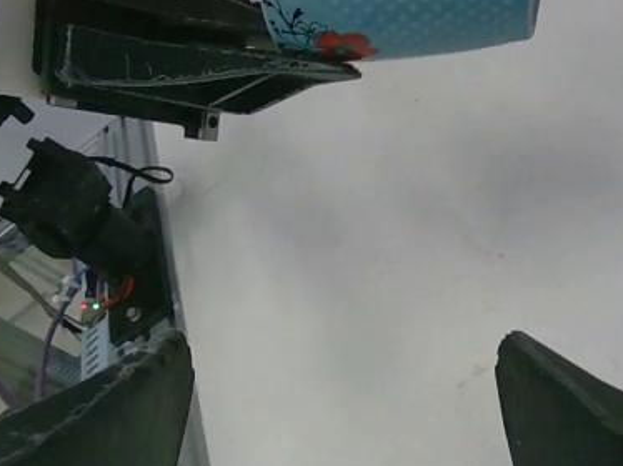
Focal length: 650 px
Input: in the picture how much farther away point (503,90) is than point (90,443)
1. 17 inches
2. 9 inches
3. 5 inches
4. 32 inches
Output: 1
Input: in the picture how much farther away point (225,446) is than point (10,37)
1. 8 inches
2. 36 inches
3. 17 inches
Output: 1
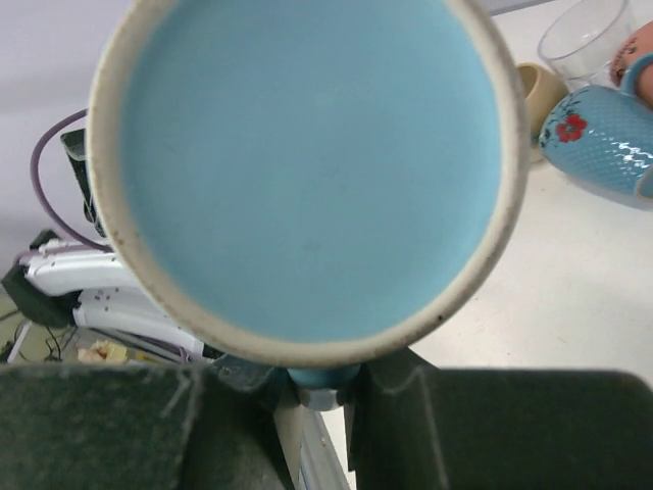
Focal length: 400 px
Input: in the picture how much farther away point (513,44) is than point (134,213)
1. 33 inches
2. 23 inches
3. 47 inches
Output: 2
